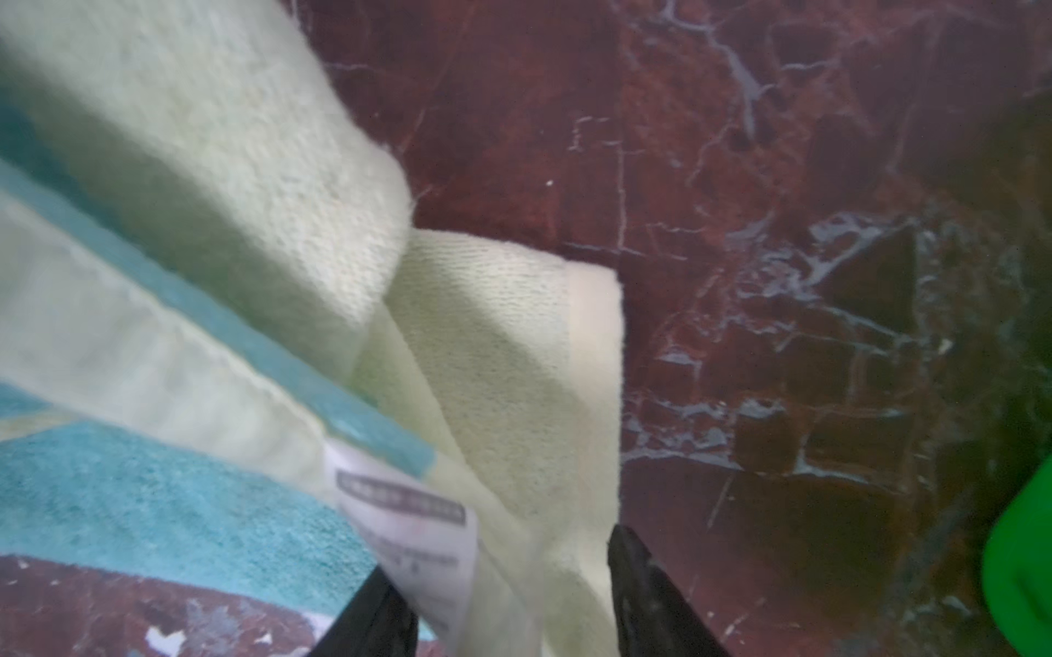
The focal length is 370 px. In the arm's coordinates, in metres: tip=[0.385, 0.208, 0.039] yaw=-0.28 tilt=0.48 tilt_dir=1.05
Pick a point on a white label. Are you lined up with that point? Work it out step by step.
White label: pixel (410, 523)
Spot straight below the gripper: (497, 492)
Offset right in the image ≈ -0.021 m
Offset up in the image ≈ 0.016 m, ignoring height (the point only appears below the landing spot because of the viewpoint)
Image right, in the arm's axes = (cos(yaw), sin(yaw)) = (cos(-0.28), sin(-0.28)) = (0.961, -0.276)
Image up, in the arm's axes = (-sin(yaw), cos(yaw)) = (0.276, 0.961)
Move = offset right * image right + offset up * image up = -0.021 * (0.961, -0.276) + 0.016 * (0.276, 0.961) = (-0.016, 0.021) m
New position = tip + move = (0.385, 0.208) + (-0.016, 0.021) = (0.369, 0.229) m
Length of the move = sqrt((-0.016)^2 + 0.021^2) = 0.026 m
Lined up (within 0.02 m)? 0.026 >= 0.02, so no
